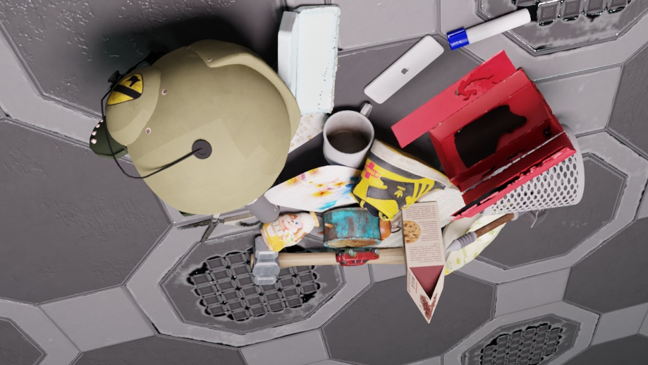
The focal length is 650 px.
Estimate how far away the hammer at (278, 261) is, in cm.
134.8
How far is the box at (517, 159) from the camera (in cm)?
104.8
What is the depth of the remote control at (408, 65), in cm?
106.8
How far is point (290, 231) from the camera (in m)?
1.224
